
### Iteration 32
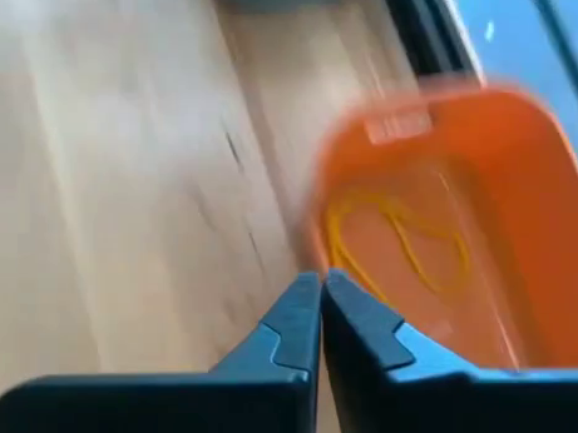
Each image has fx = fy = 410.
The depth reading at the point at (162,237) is 17.2 cm.
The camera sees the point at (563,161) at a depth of 15.7 cm.
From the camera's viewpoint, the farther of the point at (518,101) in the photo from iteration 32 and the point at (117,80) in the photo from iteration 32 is the point at (117,80) in the photo from iteration 32.
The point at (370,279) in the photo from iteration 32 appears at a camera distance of 18.5 cm.

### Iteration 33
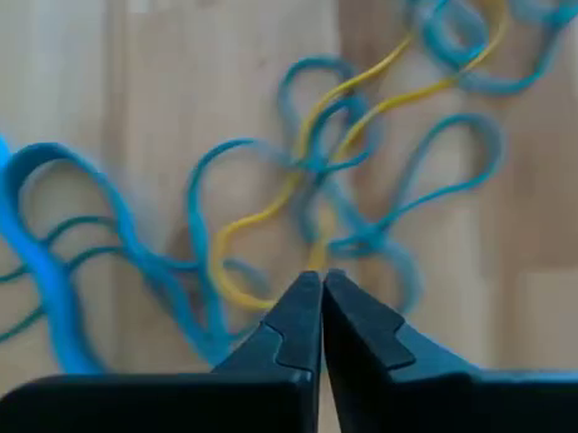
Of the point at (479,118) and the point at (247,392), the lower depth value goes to the point at (247,392).
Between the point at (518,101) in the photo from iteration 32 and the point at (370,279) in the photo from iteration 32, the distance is 9.4 cm.

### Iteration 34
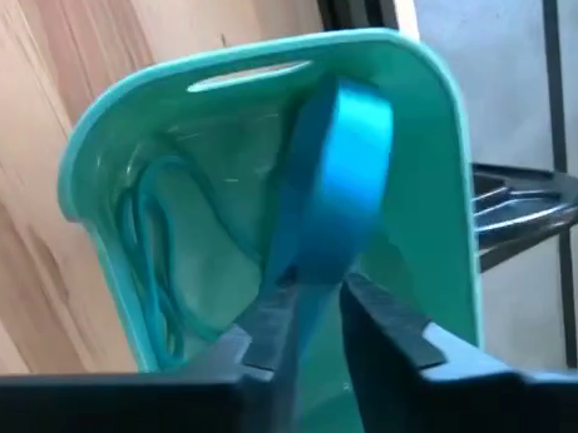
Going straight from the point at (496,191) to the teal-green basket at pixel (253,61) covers 13.2 cm.
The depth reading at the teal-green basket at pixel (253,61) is 9.1 cm.

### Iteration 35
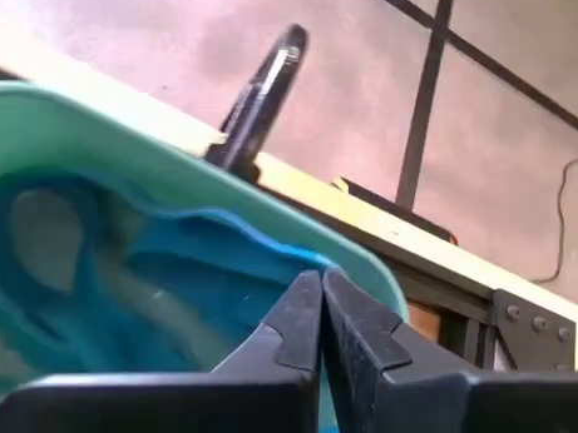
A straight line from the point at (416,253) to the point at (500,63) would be 186.5 cm long.
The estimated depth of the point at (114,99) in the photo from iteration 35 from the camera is 16.5 cm.
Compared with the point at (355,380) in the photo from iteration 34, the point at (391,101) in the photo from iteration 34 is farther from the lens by 3.0 cm.
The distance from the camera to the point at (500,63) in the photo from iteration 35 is 173.0 cm.
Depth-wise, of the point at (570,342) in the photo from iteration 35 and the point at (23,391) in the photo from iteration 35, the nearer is the point at (23,391) in the photo from iteration 35.
